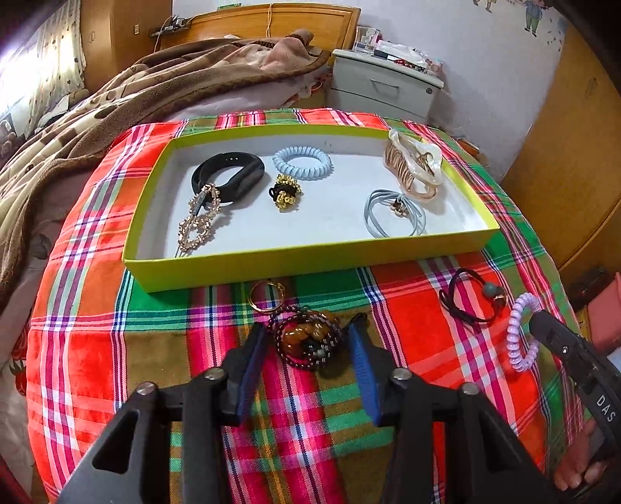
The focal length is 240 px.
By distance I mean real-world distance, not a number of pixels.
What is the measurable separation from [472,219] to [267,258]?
0.194 m

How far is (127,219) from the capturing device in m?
0.157

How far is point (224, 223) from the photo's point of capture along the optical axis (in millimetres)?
162

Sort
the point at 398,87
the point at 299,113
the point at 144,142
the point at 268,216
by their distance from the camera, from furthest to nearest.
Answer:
the point at 398,87 → the point at 299,113 → the point at 144,142 → the point at 268,216

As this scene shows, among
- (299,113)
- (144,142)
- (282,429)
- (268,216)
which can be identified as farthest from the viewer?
(299,113)

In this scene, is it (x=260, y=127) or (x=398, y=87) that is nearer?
(x=260, y=127)

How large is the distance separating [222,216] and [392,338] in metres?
0.141

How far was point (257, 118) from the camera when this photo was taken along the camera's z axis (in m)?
0.266

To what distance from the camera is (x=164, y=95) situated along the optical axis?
1.084 ft

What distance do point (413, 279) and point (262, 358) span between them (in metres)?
0.113

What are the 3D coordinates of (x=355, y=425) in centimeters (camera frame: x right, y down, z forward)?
(2.4, 8.1, 10.1)

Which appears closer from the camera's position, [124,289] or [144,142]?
[124,289]

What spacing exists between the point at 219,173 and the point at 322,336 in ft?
0.555

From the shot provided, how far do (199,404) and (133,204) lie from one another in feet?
0.622

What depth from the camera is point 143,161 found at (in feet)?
0.641

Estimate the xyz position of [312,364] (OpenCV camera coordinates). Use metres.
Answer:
(0.003, 0.048, 0.112)

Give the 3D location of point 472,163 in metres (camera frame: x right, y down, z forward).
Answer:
(0.265, -0.166, 0.290)

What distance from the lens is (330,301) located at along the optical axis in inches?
5.48

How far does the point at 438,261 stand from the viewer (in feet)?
0.550

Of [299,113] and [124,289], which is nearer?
[124,289]

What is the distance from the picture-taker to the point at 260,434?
9.4 cm

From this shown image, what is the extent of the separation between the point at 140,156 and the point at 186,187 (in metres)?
0.102

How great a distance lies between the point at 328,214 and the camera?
177 mm
